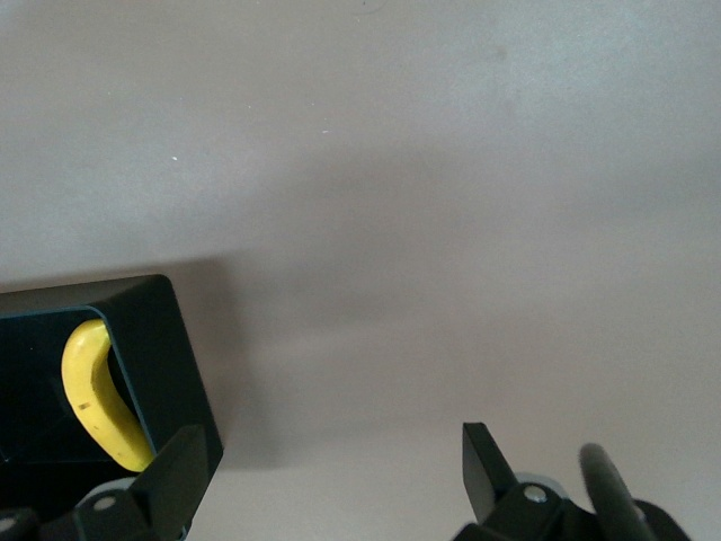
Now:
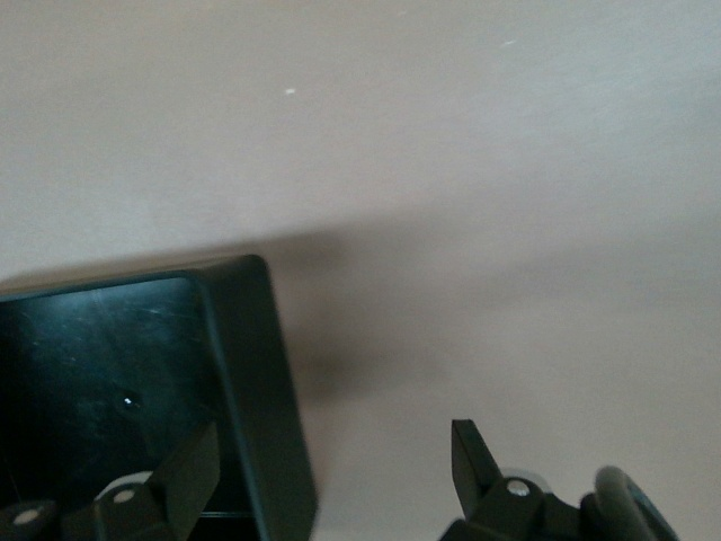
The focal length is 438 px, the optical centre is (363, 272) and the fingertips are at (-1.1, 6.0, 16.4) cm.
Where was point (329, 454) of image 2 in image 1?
[231, 392]
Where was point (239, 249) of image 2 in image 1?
[149, 270]
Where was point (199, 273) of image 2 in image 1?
[104, 304]
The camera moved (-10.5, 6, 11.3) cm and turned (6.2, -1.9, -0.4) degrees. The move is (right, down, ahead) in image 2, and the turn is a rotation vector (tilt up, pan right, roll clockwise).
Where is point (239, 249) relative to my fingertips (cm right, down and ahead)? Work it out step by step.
In image 1: (149, 270)
Lens distortion: small
Without the rotation = (149, 270) rotated by (-6.2, 1.9, 0.4) degrees = (166, 316)
Parallax in x = 166 - 239 = -73 px
Pixels from centre = 166 - 363 = -197 px
Depth = (focal length * move right - pixels from centre * move ahead) / parallax = (438 * (-10.5) - (-197) * 11.3) / (-73) = (-4599 - (-2226.1)) / (-73) = -2372.9 / (-73) = 32.5 cm
Right of the camera = (x - centre x) * depth / focal length = (239 - 363) * 32.5 / 438 = -9.2 cm
Down from the camera = (y - centre y) * depth / focal length = (249 - 272) * 32.5 / 438 = -1.7 cm
From the fingertips = (right, down, depth) - fingertips = (-9.2, -1.7, 32.5) - (-1.1, 6.0, 16.4) = (-8.1, -7.7, 16.1) cm
Between the fingers? no
